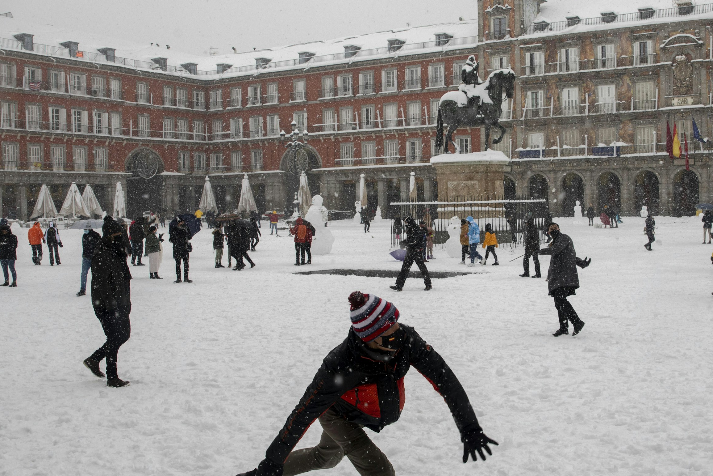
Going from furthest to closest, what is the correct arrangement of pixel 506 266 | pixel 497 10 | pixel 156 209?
pixel 156 209 > pixel 497 10 > pixel 506 266

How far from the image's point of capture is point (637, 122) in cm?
4332

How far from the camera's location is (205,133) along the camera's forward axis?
59.7 m

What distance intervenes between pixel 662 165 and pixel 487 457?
40888 mm

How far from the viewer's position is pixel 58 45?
52.0 metres

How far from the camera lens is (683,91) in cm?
4192

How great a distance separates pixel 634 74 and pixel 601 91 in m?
2.17

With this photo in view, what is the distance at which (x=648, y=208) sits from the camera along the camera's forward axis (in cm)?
4271

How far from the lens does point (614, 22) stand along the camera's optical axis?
44.3 metres

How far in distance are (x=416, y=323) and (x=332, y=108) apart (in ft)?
152

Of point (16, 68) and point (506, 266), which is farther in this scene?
point (16, 68)

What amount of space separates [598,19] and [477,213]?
2965 cm

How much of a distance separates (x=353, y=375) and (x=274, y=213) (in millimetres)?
29692

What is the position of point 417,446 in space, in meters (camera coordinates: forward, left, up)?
(5.14, -0.41, -1.38)

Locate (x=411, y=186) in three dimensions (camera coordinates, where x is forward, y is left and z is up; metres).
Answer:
(37.86, -2.76, 2.56)

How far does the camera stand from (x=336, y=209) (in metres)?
53.1

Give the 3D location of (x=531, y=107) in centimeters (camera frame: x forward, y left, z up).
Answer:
(4683, -1093, 815)

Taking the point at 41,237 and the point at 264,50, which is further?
the point at 264,50

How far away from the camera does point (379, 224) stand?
41.6 m

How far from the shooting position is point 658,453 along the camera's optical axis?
4765mm

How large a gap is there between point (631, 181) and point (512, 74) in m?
24.3

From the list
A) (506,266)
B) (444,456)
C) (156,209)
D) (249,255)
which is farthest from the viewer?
(156,209)

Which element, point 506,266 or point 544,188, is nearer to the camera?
point 506,266
